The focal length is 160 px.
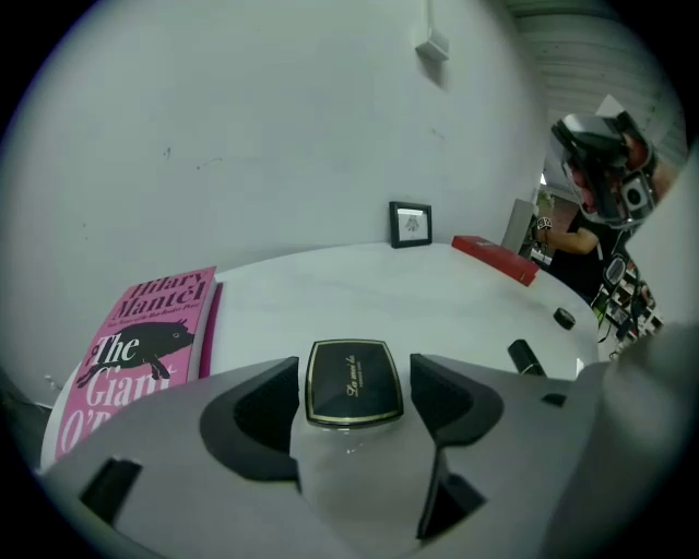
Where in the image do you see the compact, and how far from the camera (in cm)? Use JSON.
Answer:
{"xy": [353, 382], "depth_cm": 9.0}

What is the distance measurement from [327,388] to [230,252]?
1.018 feet

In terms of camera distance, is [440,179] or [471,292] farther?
[440,179]

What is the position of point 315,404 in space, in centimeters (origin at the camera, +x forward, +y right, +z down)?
(7.9, -2.1, 7.2)

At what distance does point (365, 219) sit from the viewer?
375 mm

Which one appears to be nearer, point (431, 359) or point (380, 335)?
point (431, 359)

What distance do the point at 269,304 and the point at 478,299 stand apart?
32.0cm

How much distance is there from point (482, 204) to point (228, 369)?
0.915 m

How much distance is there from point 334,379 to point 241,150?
13.50 inches

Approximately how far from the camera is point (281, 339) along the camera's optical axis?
0.154 meters

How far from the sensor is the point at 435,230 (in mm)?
503

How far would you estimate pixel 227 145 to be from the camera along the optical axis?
0.187m

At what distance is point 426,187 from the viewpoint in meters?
0.404

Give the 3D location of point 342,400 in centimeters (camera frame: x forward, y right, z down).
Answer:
(8.1, -0.5, 6.9)

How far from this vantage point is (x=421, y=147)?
0.337 meters

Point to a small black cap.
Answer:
(565, 318)

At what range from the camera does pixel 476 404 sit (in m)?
0.040

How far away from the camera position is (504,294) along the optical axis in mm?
255

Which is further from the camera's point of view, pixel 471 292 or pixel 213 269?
pixel 471 292
